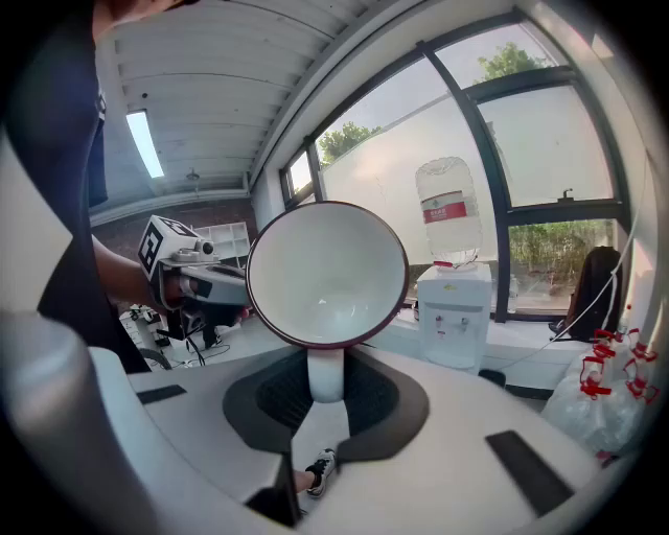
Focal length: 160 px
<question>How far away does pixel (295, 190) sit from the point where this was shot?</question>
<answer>approx. 103.4 in</answer>
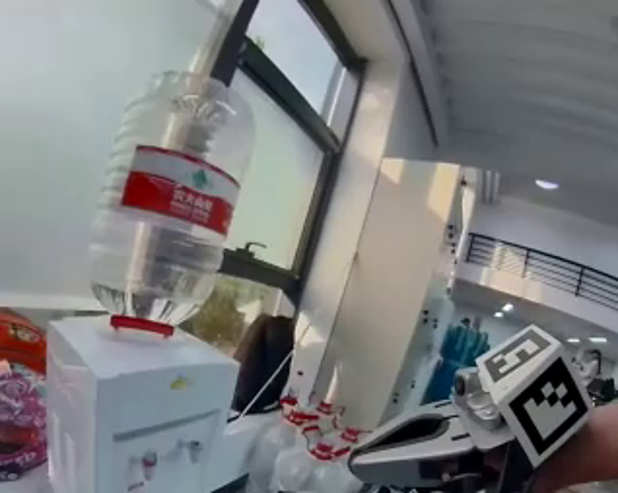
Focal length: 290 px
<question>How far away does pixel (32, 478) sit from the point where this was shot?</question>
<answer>approx. 14.7 in</answer>
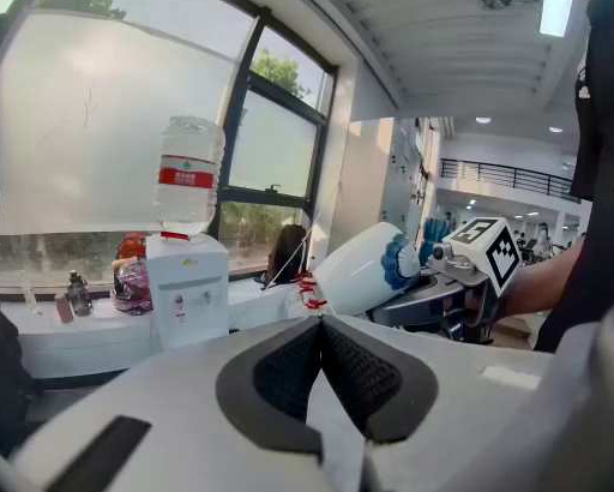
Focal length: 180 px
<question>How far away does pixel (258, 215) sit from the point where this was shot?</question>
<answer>approx. 60.9 in</answer>
